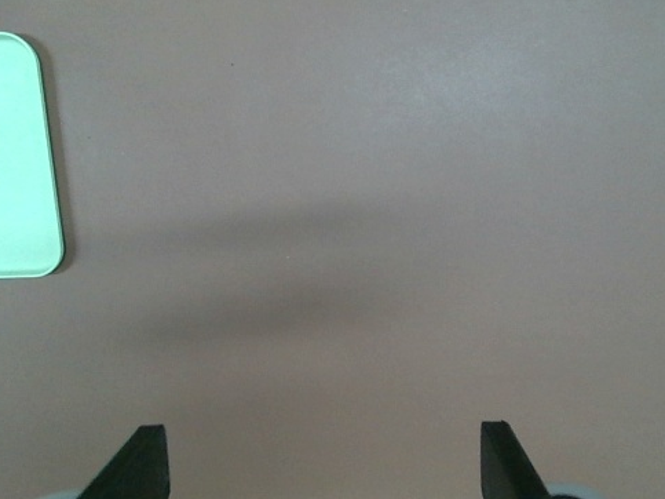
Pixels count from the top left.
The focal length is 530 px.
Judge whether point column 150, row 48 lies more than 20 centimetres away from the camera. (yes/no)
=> Yes.
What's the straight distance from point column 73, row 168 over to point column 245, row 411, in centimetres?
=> Approximately 34.1 centimetres.
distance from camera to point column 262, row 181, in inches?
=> Approximately 23.2 inches.
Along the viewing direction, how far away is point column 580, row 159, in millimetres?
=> Approximately 555 millimetres.
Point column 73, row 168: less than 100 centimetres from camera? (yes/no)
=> Yes.
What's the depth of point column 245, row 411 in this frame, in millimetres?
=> Approximately 648 millimetres.
